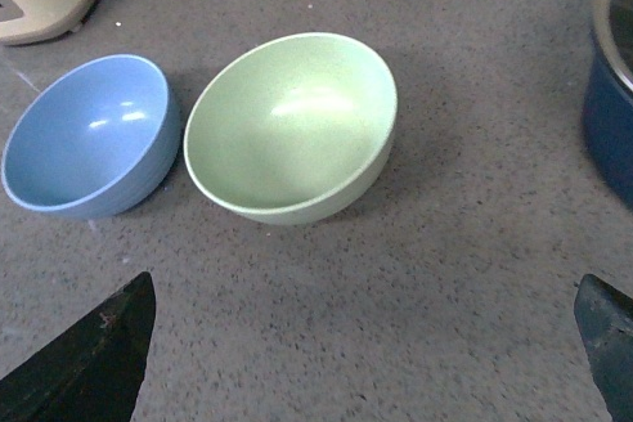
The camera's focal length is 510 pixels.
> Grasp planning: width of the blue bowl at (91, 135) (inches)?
4.8 in
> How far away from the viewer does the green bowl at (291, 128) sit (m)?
0.354 m
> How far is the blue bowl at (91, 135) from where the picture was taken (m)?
0.403 m
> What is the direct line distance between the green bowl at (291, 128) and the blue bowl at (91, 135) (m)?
0.166 m
